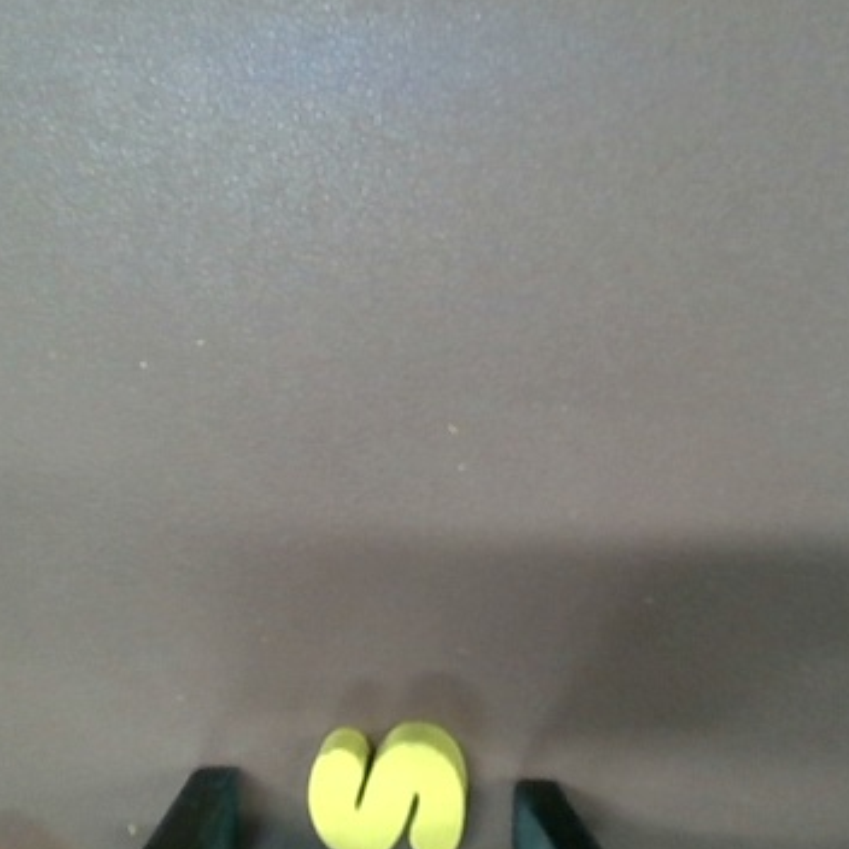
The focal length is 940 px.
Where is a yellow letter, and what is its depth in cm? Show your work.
Location: (358, 809)
Edge pixels: (309, 792), (464, 792)
Apparent size = 464 - 309 = 155 px
Actual size ≈ 2.4 cm
Distance from the camera = focal length · actual size / apparent size = 940 · 2.4 / 155 = 14.6 cm
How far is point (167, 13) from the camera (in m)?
0.14
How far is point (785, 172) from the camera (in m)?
0.14
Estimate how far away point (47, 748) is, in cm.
15.8
